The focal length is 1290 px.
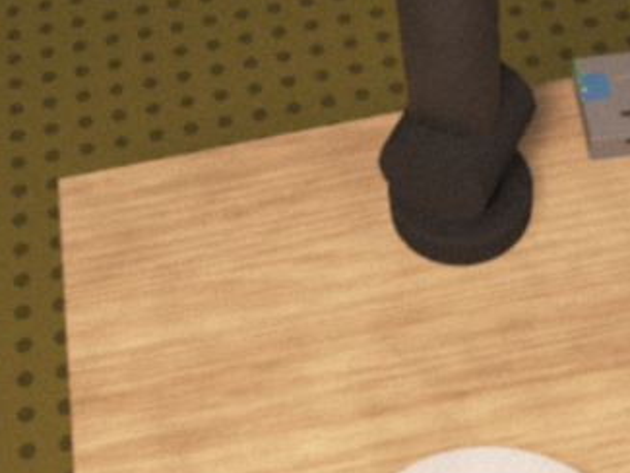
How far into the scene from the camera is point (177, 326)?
94.6 cm

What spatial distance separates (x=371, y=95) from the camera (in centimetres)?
216.7

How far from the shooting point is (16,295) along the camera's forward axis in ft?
6.668

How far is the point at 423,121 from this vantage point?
84.9 centimetres

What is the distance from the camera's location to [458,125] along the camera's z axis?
0.838 metres

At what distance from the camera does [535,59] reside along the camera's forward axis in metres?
2.168

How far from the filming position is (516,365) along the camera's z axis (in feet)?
2.942
